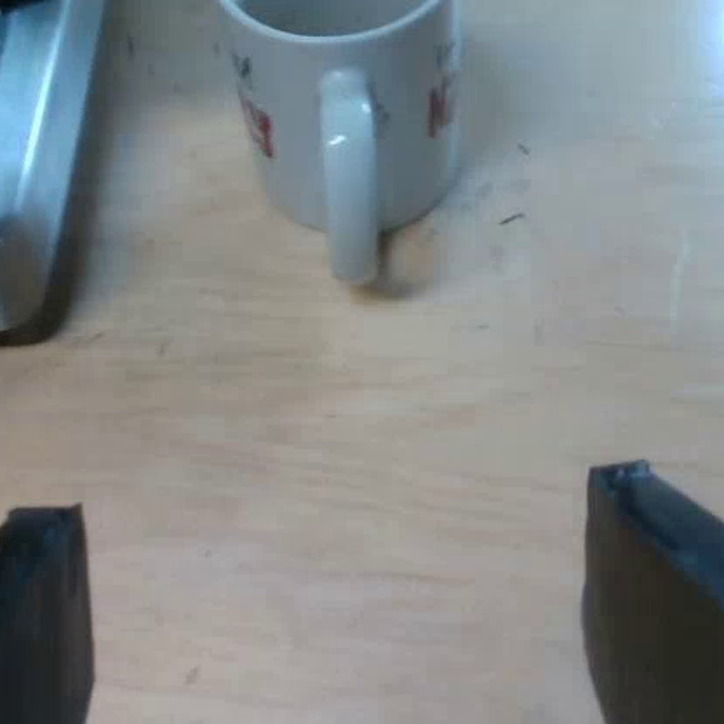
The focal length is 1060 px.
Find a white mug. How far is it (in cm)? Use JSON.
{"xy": [338, 63], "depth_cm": 33.7}
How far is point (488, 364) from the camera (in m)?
0.373
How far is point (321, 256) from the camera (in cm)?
40.8
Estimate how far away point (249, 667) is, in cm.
31.9
